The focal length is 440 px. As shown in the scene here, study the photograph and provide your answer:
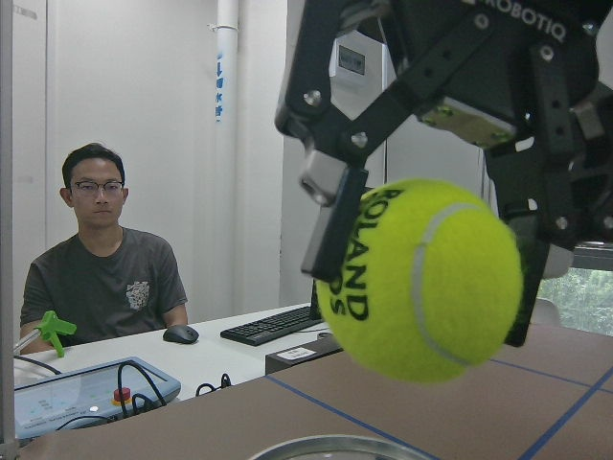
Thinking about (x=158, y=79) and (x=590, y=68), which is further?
(x=158, y=79)

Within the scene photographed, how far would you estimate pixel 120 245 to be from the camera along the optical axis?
1.464 m

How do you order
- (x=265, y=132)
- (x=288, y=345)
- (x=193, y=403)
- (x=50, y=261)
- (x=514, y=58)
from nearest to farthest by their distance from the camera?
(x=514, y=58)
(x=193, y=403)
(x=288, y=345)
(x=50, y=261)
(x=265, y=132)

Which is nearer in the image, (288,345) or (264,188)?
(288,345)

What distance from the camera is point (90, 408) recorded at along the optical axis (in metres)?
0.778

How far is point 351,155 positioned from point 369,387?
0.655 m

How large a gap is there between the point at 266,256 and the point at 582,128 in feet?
7.511

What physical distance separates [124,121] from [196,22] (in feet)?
2.381

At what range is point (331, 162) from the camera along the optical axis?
14.4 centimetres

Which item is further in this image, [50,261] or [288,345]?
[50,261]

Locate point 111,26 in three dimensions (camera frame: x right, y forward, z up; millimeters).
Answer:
(-984, 2237, 1037)

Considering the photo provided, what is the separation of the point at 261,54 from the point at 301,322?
1.618 m

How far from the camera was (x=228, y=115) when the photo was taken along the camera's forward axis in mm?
2485

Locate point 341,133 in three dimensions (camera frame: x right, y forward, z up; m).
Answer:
(0.011, 0.144, 0.032)

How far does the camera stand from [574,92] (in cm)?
16.4

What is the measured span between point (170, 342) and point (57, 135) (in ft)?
4.656

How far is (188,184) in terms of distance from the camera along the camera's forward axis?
8.437ft

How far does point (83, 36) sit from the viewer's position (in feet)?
7.083

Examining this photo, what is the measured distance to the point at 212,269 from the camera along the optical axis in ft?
8.401

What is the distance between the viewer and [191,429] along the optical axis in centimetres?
57.7

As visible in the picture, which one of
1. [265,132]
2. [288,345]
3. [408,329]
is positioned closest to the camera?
[408,329]

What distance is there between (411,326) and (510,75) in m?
0.095

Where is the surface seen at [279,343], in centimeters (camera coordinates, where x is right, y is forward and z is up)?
(-7.8, 126.0, -31.6)
